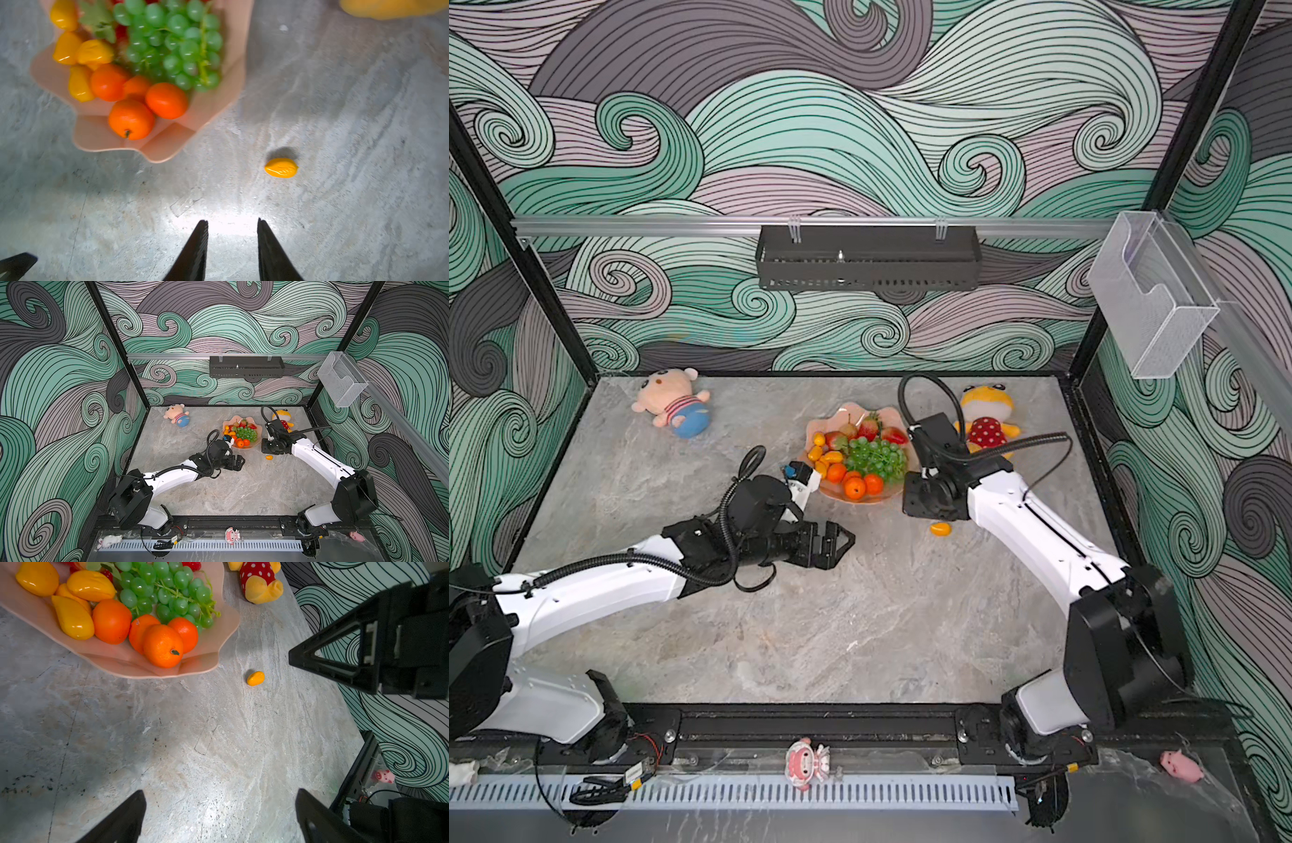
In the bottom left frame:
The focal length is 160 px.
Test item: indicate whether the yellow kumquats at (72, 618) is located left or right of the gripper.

left

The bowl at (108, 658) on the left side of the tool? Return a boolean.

true

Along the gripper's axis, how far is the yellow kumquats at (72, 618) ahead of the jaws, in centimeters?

9.8

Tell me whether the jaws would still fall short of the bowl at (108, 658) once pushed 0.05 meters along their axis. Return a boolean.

true

